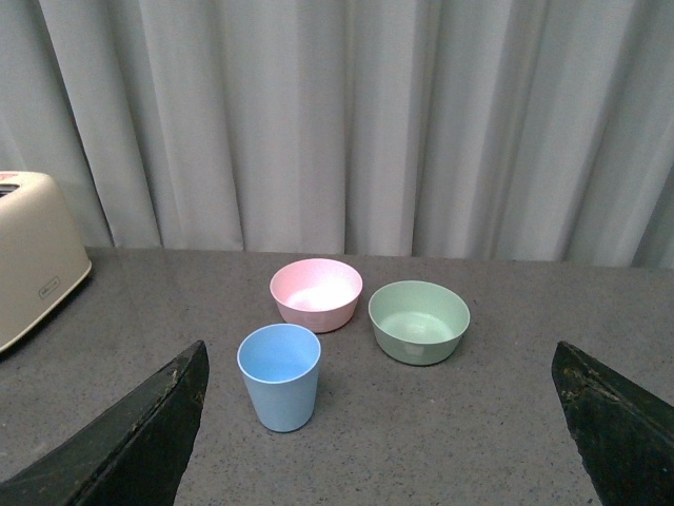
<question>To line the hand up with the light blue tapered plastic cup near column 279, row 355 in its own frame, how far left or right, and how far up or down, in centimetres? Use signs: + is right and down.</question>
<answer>-6.8, 23.2</answer>
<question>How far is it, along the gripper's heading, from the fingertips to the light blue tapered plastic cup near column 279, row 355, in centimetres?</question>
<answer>24.6</answer>
